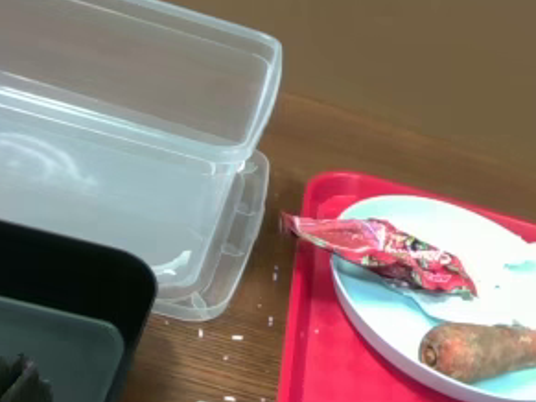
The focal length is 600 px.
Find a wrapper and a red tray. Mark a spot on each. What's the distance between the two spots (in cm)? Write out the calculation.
Wrapper: pixel (387, 249), depth ≈ 37.2 cm
Red tray: pixel (295, 375), depth ≈ 30.9 cm
Gap across the image ≈ 7.8 cm
Depth gap = 37.2 - 30.9 = 6.3 cm
Straight-line distance = √(gap across the image² + depth gap²) = √(7.8² + 6.3²) = 10.0 cm
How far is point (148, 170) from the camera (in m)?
0.282
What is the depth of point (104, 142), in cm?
26.8
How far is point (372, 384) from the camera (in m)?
0.321
